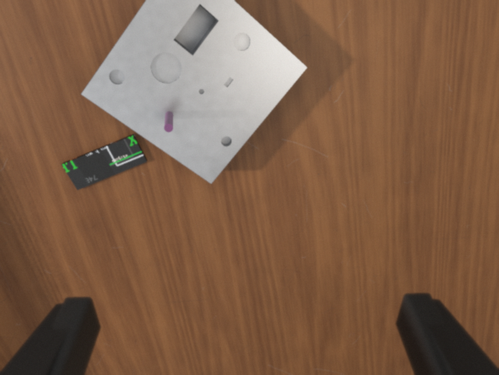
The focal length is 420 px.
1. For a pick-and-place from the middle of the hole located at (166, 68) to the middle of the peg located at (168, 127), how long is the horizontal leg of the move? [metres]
0.045
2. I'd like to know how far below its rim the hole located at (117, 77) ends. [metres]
0.005
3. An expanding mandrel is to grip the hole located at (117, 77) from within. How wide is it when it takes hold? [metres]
0.014
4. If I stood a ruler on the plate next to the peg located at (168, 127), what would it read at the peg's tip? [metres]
0.046
